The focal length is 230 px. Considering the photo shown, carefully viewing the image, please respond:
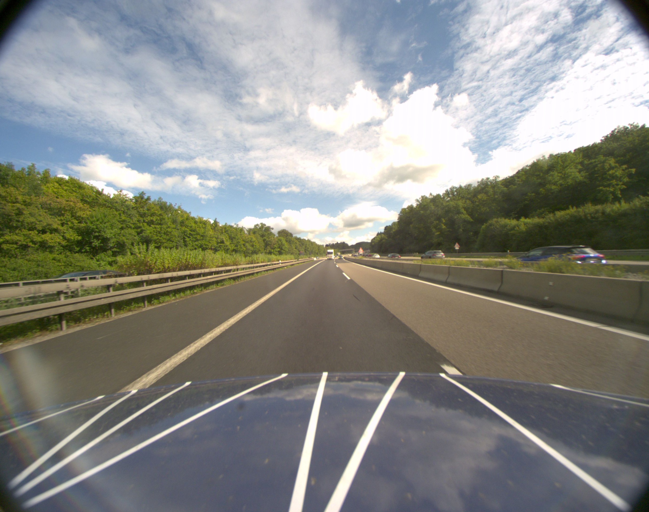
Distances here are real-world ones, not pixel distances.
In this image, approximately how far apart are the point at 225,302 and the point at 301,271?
17.3 meters

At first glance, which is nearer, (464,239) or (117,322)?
(117,322)

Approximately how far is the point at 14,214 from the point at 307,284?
2391 centimetres

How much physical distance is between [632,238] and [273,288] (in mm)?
41529

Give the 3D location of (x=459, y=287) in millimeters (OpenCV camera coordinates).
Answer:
(6100, 1315, 10421)

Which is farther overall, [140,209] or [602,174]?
[602,174]

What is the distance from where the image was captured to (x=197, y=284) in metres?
11.4

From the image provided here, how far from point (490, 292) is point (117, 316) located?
13.1 metres

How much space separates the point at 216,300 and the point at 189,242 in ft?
127

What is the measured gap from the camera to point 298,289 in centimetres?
1195

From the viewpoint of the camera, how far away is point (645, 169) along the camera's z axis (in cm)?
5952

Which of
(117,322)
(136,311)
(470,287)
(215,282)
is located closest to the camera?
(117,322)

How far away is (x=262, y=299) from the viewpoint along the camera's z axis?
9407mm

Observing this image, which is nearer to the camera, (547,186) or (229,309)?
(229,309)

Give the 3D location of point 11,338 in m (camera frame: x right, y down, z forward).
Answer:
(-7.09, 1.80, 5.13)

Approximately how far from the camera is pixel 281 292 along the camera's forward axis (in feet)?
35.4

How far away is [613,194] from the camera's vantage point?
62442 mm

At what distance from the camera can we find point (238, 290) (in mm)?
12278

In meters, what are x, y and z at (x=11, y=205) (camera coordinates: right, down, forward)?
(-27.47, -4.67, 19.92)

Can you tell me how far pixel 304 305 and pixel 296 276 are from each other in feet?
38.0

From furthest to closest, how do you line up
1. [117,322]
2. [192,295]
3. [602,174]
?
[602,174] → [192,295] → [117,322]

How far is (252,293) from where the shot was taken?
36.4ft

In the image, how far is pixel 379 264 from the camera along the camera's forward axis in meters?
26.9
